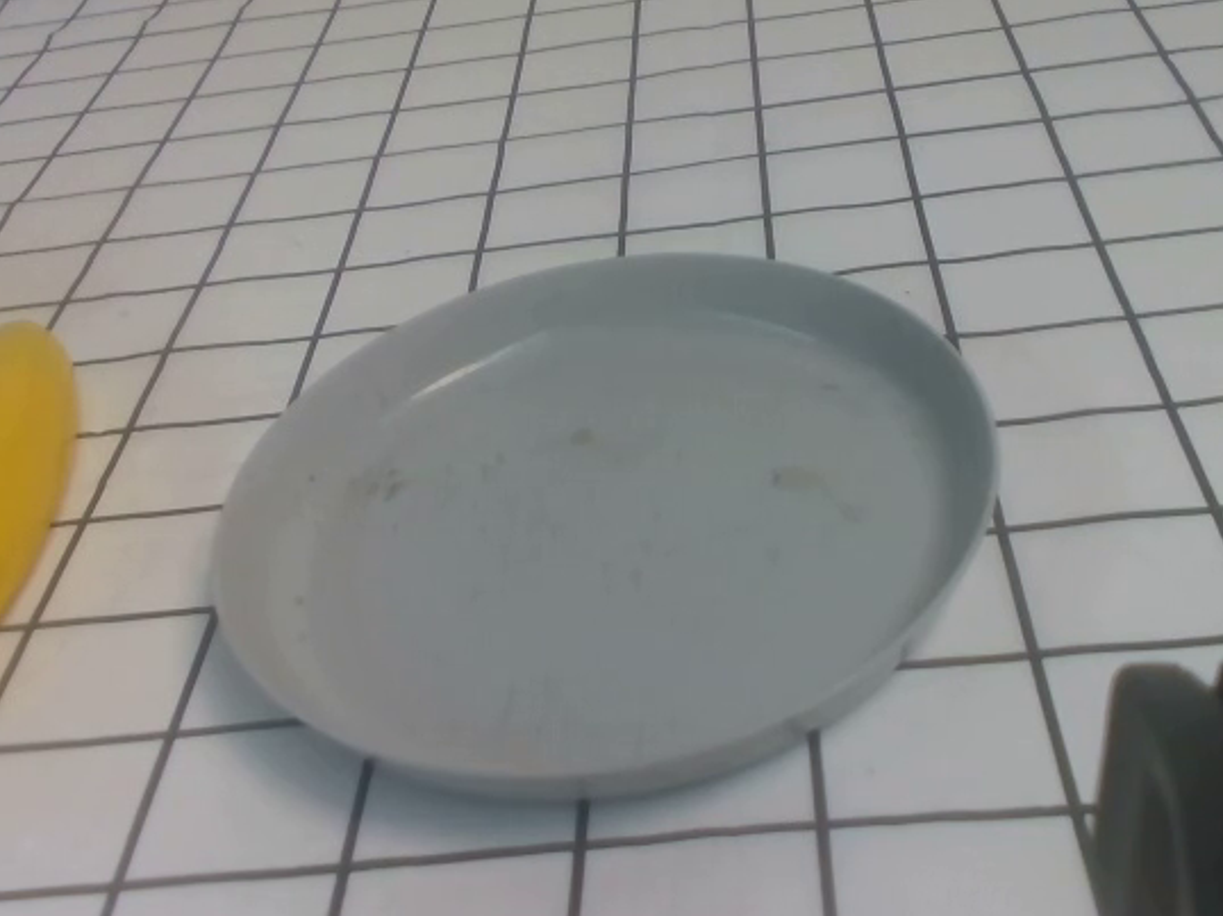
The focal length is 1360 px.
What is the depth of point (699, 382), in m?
0.38
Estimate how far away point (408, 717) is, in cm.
30.0
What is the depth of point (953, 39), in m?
0.52
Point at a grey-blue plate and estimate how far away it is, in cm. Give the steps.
Pixel: (612, 521)
Edges: (221, 527), (983, 527)
Size in the image = 983 - 221 = 762 px
True size ≈ 18.2 cm
Depth = focal length · true size / size in the image = 1360 · 18.2 / 762 = 32.5 cm
